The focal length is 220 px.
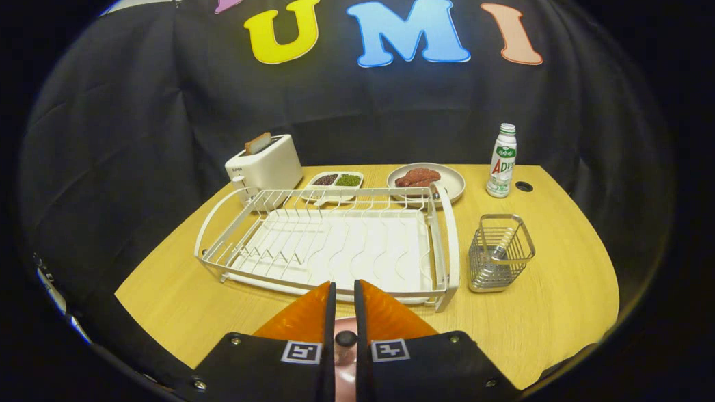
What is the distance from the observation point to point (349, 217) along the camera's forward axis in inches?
19.46

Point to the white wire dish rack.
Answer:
(326, 244)

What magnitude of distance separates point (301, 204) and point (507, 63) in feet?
2.656

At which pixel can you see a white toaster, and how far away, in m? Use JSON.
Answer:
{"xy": [264, 164], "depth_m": 0.515}

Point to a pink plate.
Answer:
[345, 377]

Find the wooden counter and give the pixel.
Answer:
(558, 295)

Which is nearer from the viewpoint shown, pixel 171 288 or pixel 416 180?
pixel 171 288

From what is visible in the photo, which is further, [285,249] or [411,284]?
[285,249]

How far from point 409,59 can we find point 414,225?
549mm

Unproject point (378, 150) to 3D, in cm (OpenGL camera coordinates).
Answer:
(7.2, 19.4, -73.9)

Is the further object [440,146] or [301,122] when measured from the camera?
[301,122]

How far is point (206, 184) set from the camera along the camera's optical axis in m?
0.927

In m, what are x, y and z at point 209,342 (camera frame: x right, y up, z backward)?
(-0.225, -0.258, -0.219)

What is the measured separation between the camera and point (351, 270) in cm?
35.7

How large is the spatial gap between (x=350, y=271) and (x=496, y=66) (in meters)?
0.757

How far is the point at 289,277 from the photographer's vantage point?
0.357 metres

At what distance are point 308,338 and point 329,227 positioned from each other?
1.291ft

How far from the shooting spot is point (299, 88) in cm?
65.8

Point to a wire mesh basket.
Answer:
(500, 253)

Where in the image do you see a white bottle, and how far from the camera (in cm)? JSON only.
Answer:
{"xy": [503, 160], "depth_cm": 42.0}

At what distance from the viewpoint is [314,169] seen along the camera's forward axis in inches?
30.65

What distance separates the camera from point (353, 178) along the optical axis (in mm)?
646

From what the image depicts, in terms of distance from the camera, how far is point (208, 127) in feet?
2.587
